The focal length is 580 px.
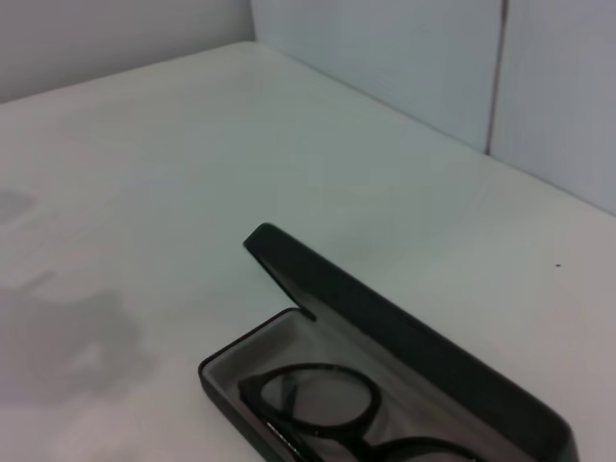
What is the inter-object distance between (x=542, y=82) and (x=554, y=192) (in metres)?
0.079

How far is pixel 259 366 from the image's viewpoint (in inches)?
11.64

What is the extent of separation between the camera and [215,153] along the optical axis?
0.491m

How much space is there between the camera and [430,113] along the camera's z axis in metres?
0.494

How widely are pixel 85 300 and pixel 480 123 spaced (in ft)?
1.016

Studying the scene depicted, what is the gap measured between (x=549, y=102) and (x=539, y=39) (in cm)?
4.1

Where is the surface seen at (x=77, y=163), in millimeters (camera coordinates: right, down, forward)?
(-197, -58, 488)

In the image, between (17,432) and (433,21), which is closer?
(17,432)

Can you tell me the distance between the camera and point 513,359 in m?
0.302

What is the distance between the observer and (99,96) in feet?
1.962

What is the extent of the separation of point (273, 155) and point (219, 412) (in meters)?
0.252

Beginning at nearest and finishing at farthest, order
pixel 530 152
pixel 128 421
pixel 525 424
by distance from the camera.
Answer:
pixel 525 424 → pixel 128 421 → pixel 530 152

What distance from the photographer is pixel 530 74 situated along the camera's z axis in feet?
1.304

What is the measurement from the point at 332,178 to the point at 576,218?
174 millimetres

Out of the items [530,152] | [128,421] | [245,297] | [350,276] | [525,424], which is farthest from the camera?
[530,152]

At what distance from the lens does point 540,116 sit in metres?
0.404

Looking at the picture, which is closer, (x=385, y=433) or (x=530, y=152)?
(x=385, y=433)

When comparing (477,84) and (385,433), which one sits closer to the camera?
(385,433)

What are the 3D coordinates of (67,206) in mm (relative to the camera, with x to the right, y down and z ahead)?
(-182, -20, 434)

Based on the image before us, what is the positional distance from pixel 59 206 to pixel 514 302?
0.325 metres

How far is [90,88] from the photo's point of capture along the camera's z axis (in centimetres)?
61.9

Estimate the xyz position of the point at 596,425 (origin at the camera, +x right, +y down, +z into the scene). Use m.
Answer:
(0.129, 0.088, 0.269)

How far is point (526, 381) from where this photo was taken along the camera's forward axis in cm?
29.1
